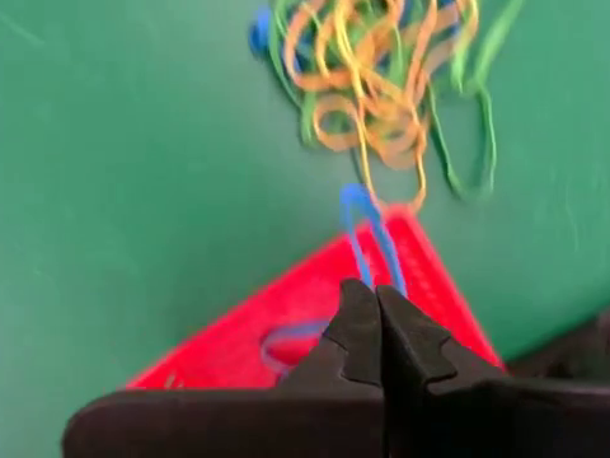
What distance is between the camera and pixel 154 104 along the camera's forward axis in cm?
21.0

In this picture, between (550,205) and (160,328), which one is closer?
(160,328)

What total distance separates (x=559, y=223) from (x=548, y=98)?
0.077 metres

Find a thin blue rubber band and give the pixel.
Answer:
(367, 242)

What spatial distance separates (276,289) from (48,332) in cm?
11.7

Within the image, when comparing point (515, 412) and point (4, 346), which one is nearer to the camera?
point (515, 412)

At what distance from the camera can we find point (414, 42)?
21.2cm

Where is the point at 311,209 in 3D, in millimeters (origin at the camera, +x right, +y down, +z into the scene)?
(4, -11, 228)

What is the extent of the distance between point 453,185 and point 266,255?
11.5 cm

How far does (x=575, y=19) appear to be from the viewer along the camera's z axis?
23.3 cm

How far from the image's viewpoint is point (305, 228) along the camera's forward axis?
22.9 centimetres

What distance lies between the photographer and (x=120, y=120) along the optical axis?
0.687ft

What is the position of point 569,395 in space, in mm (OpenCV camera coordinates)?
(23, 14, 34)

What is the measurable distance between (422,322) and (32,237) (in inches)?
8.06

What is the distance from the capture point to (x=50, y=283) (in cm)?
21.5

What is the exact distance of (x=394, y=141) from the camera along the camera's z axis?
225mm

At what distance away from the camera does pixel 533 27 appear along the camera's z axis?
0.231 m

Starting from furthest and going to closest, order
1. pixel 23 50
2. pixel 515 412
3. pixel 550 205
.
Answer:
pixel 550 205 > pixel 23 50 > pixel 515 412
